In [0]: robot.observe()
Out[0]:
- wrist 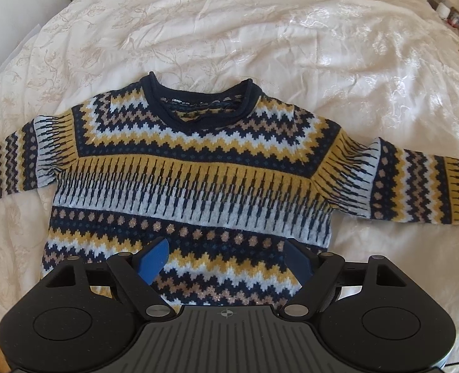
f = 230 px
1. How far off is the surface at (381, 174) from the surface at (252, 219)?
19.6 cm
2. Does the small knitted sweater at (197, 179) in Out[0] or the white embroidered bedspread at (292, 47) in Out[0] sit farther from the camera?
The white embroidered bedspread
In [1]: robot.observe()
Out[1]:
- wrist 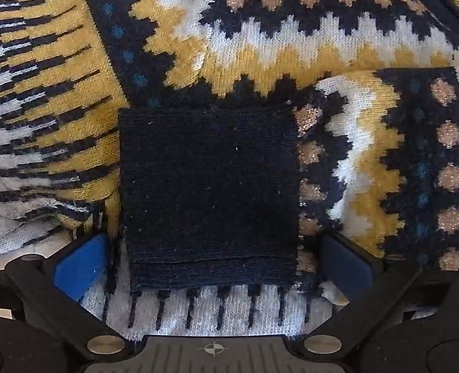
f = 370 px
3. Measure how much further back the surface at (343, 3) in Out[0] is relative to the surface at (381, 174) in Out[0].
18.6 cm
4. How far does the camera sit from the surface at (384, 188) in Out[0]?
27.5 cm
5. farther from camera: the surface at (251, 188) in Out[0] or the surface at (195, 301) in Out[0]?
The surface at (251, 188) in Out[0]
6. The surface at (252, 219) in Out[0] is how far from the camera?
27.2 cm
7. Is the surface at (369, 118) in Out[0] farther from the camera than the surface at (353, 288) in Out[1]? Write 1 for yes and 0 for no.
1
